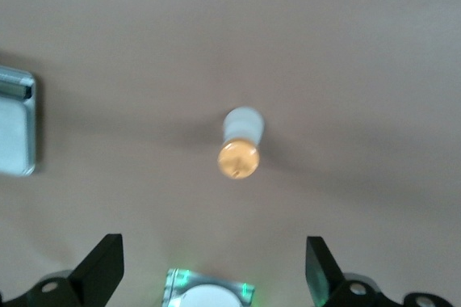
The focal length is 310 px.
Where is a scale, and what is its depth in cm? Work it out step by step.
Position in the image: (6, 90)
Endpoints: (6, 67), (6, 173)
Size in pixels = 173 - 67 = 106 px
Physical size ≈ 19.9 cm
Depth = focal length × physical size / size in pixels = 310 × 19.9 / 106 = 58.2 cm
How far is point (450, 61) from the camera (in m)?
0.51
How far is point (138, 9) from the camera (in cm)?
51.7
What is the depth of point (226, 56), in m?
0.53
